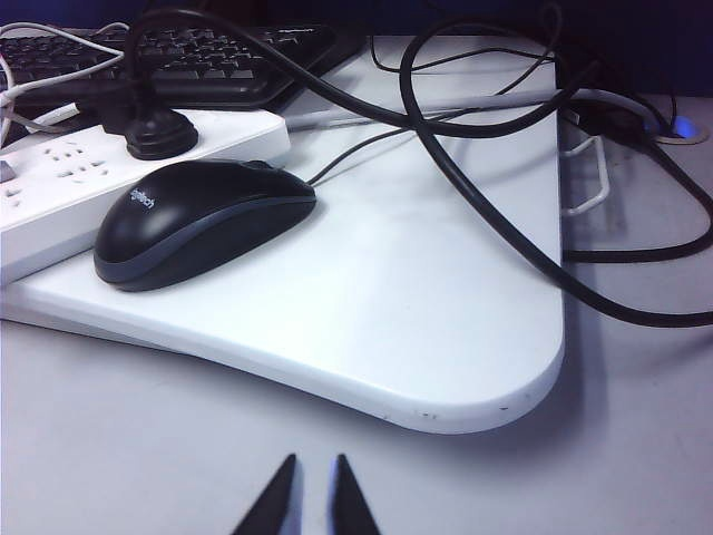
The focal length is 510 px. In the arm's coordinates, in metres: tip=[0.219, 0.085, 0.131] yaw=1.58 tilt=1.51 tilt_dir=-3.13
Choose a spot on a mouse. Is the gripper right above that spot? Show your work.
Mouse: pixel (201, 223)
Where the gripper would land: below the picture
Error right in the picture ≈ -0.068 m
Error up in the picture ≈ 0.139 m
Picture right, in the arm's axes = (cos(yaw), sin(yaw)) = (cos(1.58), sin(1.58)) = (-0.009, 1.000)
Picture up, in the arm's axes = (-sin(yaw), cos(yaw)) = (-1.000, -0.009)
Move = error right * picture right + error up * picture up = -0.068 * (-0.009, 1.000) + 0.139 * (-1.000, -0.009) = (-0.138, -0.069) m
Target = tip + move = (0.219, 0.085) + (-0.138, -0.069) = (0.081, 0.016) m
Distance to move = sqrt((-0.138)^2 + (-0.069)^2) = 0.154 m
Lined up (within 0.02 m)? 0.154 >= 0.02, so no
